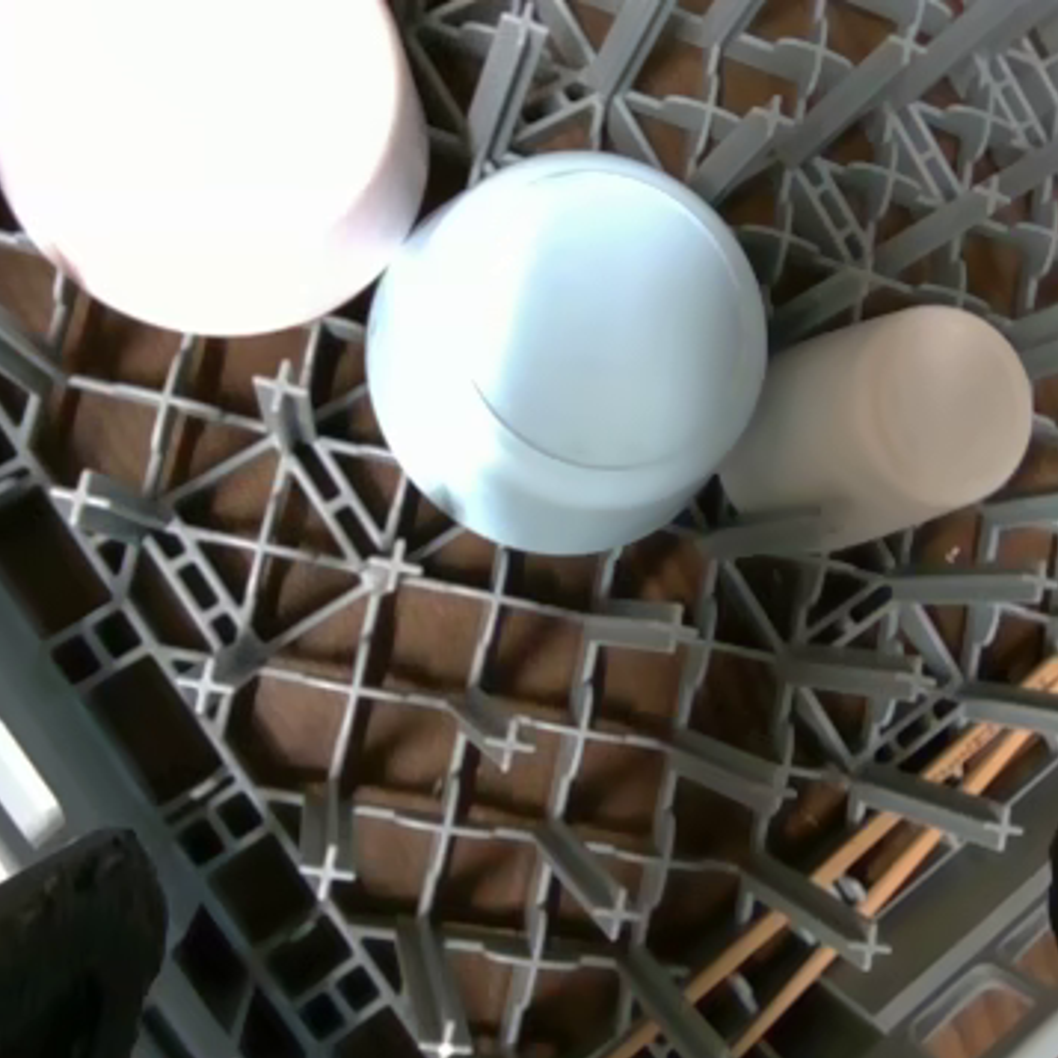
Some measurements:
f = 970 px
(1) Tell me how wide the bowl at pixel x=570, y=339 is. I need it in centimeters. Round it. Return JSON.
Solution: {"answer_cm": 11}
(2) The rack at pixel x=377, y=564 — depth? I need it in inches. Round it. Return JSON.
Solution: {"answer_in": 12}
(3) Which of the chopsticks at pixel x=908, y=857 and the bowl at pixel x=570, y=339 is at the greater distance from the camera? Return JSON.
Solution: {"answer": "chopsticks"}
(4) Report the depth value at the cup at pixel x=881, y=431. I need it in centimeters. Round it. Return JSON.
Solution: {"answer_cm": 26}
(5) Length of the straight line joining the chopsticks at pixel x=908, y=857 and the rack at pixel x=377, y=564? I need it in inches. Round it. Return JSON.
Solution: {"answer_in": 9}
